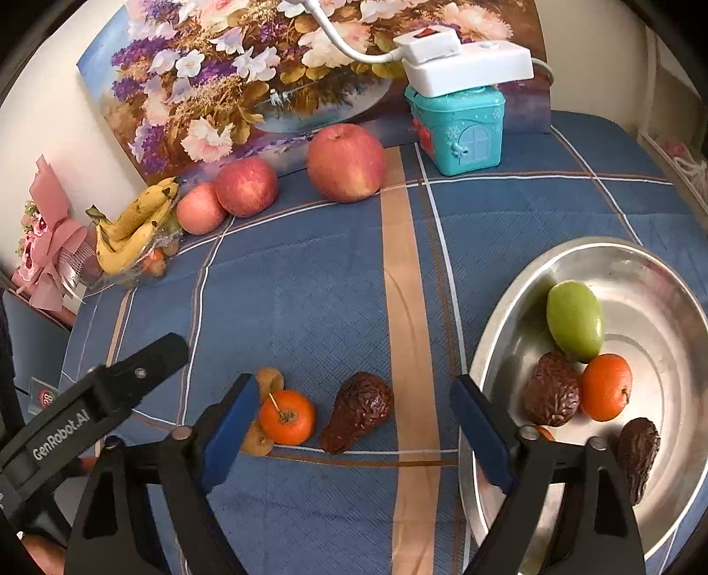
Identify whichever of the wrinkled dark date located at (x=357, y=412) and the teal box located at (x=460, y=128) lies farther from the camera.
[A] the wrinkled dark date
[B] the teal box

[B] the teal box

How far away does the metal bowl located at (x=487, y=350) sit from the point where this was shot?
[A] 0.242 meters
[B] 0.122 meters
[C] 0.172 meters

[B] 0.122 meters

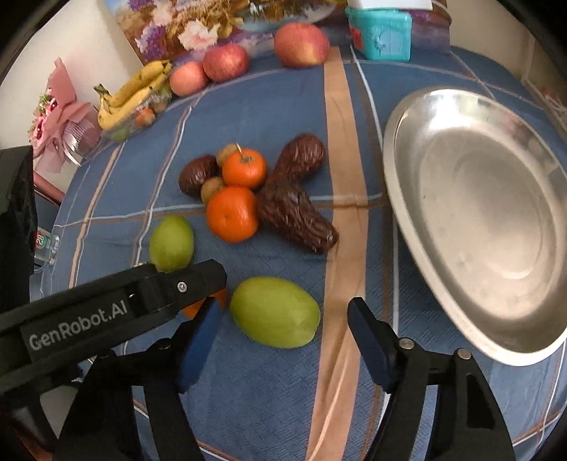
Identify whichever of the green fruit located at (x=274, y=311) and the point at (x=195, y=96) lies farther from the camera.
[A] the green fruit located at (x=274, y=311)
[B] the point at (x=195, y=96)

[B] the point at (x=195, y=96)

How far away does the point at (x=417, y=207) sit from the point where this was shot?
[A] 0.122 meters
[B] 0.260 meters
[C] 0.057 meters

[A] 0.122 meters

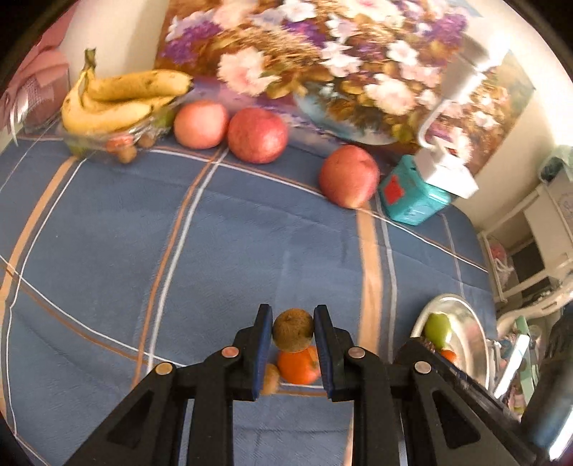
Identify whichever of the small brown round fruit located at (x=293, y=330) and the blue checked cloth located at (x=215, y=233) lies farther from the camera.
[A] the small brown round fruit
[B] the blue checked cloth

[B] the blue checked cloth

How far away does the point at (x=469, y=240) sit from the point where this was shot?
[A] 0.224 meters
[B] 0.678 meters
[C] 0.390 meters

[C] 0.390 meters

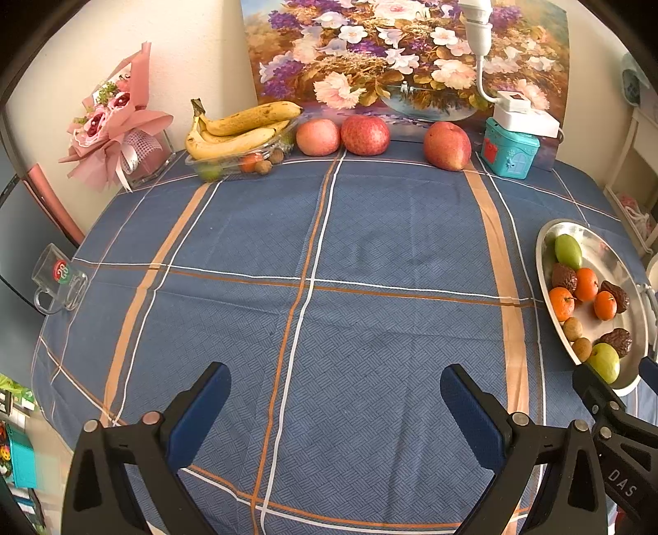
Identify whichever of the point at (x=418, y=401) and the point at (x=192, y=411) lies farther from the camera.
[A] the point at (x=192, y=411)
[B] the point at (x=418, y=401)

[B] the point at (x=418, y=401)

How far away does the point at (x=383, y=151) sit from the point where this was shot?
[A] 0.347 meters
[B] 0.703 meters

[A] 0.347 meters

